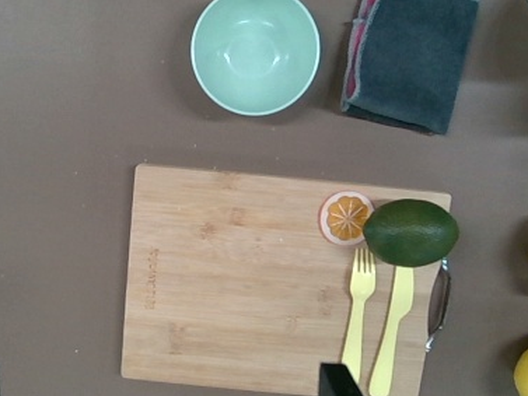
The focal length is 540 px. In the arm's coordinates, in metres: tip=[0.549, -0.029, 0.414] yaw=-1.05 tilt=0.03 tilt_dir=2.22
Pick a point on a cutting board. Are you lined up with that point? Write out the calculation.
Cutting board: pixel (238, 302)
Where the gripper would land: (197, 189)
Offset right in the picture ≈ 0.042 m
Offset up in the picture ≈ -0.123 m
Picture right, in the arm's axes = (cos(yaw), sin(yaw)) = (cos(-1.05), sin(-1.05)) = (0.498, -0.867)
Picture up, in the arm's axes = (-sin(yaw), cos(yaw)) = (0.867, 0.498)
Move = offset right * picture right + offset up * picture up = 0.042 * (0.498, -0.867) + (-0.123) * (0.867, 0.498) = (-0.086, -0.098) m
Target = tip + move = (0.549, -0.029) + (-0.086, -0.098) = (0.463, -0.127) m
Distance to move = sqrt((-0.086)^2 + (-0.098)^2) = 0.130 m
Lined up (within 0.02 m)? 0.130 >= 0.02, so no
